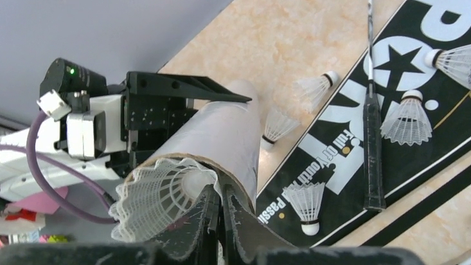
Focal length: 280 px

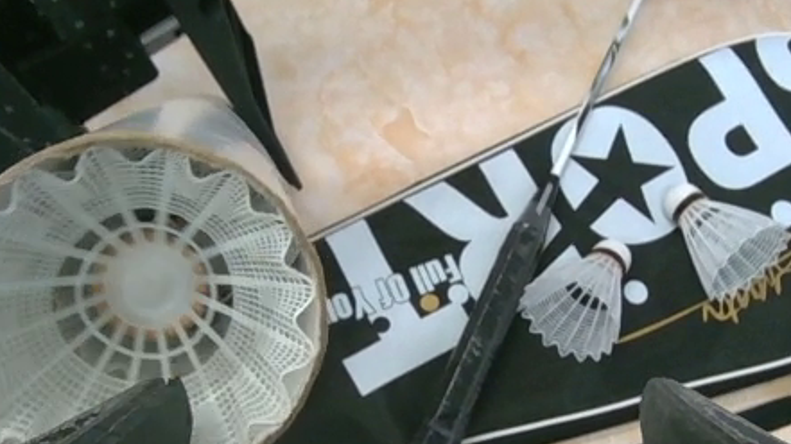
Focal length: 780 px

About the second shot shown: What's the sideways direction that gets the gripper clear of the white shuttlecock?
Left.
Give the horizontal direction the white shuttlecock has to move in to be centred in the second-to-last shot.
Left.
